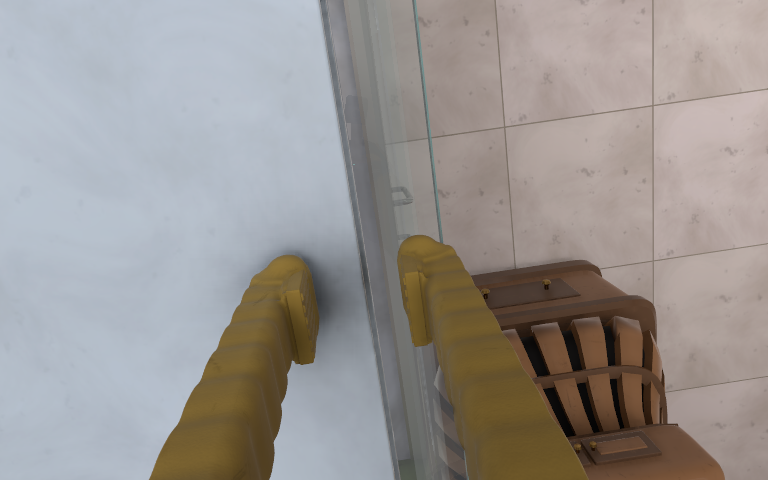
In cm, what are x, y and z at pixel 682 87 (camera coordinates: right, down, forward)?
(76.0, -38.8, 125.9)

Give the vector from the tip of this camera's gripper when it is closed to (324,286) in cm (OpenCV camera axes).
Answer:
(-1.6, -0.1, 0.7)

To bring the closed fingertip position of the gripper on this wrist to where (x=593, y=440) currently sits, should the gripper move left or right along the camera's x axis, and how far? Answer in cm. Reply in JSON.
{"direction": "right", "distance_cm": 34.4}

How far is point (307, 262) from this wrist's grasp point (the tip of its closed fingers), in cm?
2.8

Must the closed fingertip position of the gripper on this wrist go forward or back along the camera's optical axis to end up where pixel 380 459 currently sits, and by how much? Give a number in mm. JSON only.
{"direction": "forward", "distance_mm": 31}

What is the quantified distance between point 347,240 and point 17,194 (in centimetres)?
15.6

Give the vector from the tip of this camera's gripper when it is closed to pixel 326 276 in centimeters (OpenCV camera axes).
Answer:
(-1.5, -0.6, 0.5)

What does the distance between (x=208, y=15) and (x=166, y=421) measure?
0.20m

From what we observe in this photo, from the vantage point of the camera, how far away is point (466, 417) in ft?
0.36

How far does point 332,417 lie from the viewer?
0.845ft

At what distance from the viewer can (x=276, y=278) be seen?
0.21m

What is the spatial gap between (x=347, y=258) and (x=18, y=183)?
0.16 m

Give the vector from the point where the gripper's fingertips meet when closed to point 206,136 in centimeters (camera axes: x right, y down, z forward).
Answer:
(-6.8, -7.0, -1.0)

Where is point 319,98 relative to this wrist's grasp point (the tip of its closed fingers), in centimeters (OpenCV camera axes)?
(-1.6, -8.5, -1.6)

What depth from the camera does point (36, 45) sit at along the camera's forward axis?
21.4 cm

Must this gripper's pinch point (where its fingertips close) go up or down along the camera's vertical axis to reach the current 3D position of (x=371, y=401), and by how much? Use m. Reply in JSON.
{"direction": "down", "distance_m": 0.060}

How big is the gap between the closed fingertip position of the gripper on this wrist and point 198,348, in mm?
89

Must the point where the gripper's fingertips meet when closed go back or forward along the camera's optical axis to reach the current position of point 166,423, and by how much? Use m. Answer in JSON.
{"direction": "forward", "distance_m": 0.029}

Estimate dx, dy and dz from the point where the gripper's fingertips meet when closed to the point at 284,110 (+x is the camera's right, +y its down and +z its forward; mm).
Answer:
(-32, -81, -14)

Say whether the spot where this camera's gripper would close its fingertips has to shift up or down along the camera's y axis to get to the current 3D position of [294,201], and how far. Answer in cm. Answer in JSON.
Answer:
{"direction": "up", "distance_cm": 4.1}
